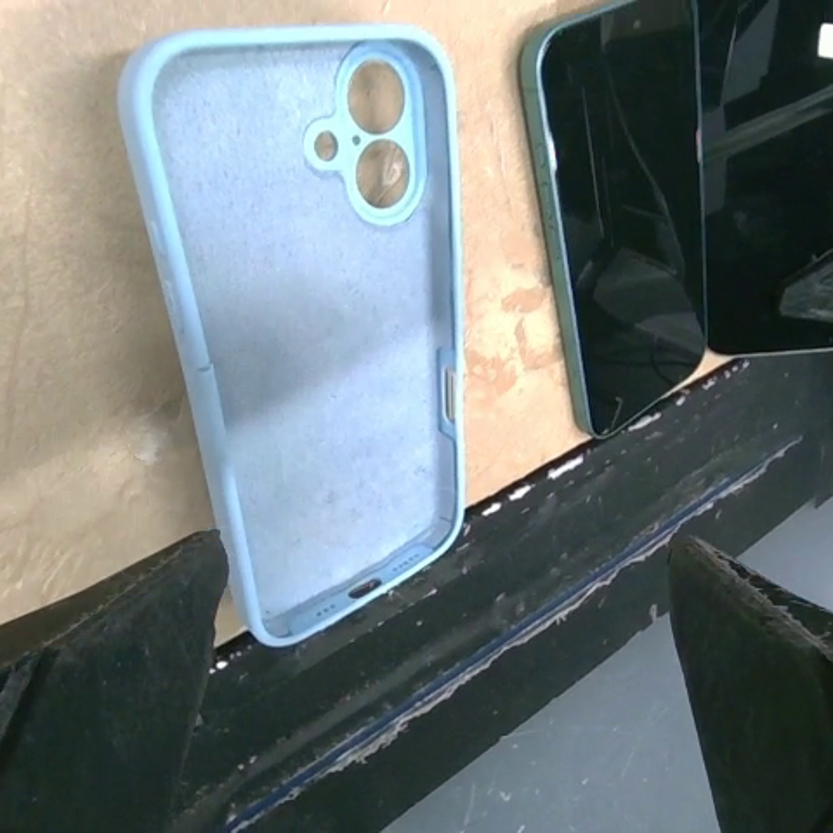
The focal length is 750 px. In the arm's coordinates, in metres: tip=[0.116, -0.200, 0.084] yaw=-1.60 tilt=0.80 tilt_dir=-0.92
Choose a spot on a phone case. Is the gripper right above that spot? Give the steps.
Phone case: at (308, 269)
Spot straight below the gripper: (301, 445)
Error right in the image ≈ 0.006 m
Error up in the image ≈ 0.044 m
Image right, in the arm's axes = (cos(yaw), sin(yaw)) = (cos(-1.60), sin(-1.60)) = (-0.029, -1.000)
Image up, in the arm's axes = (-sin(yaw), cos(yaw)) = (1.000, -0.029)
Move = error right × image right + error up × image up = 0.006 × (-0.029, -1.000) + 0.044 × (1.000, -0.029) = (0.044, -0.007) m
Target = tip + move = (0.116, -0.200) + (0.044, -0.007) = (0.160, -0.207) m
Length of the move = √(0.044² + (-0.007)²) = 0.045 m
Lined up (within 0.02 m)? 0.045 ≥ 0.02, so no
